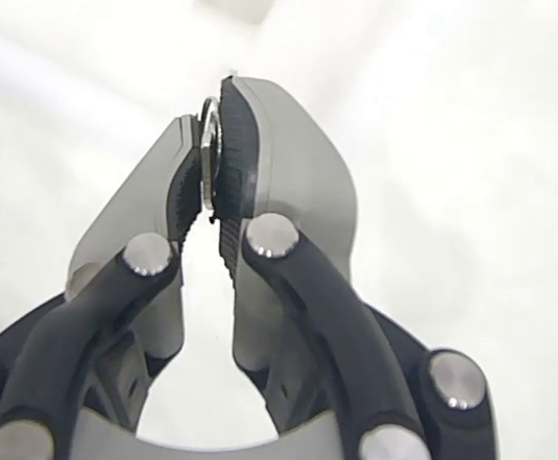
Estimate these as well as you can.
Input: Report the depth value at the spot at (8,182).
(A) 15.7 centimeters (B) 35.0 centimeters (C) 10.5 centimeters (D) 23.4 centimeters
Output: D
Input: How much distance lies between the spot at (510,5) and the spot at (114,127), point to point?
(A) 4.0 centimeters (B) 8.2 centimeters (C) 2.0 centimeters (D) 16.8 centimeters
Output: D
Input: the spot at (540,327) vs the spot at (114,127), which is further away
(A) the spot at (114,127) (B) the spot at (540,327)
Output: B
